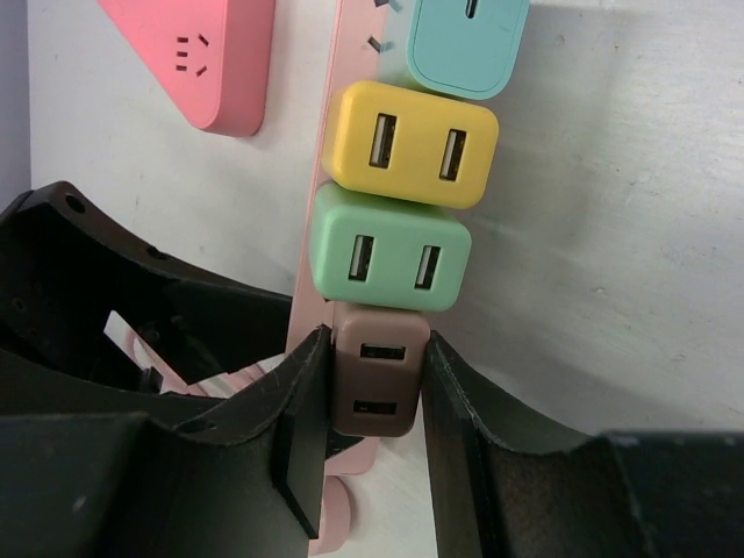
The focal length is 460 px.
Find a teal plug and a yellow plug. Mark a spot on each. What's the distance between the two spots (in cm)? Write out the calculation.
Teal plug: at (388, 252), depth ≈ 11.7 cm
Yellow plug: at (403, 144), depth ≈ 10.9 cm
Difference across the image ≈ 2.6 cm
Depth difference = 11.7 - 10.9 = 0.8 cm
Total distance = √(difference across the image² + depth difference²) = √(2.6² + 0.8²) = 2.7 cm
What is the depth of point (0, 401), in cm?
10.2
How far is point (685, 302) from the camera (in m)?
0.131
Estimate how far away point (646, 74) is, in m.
0.130
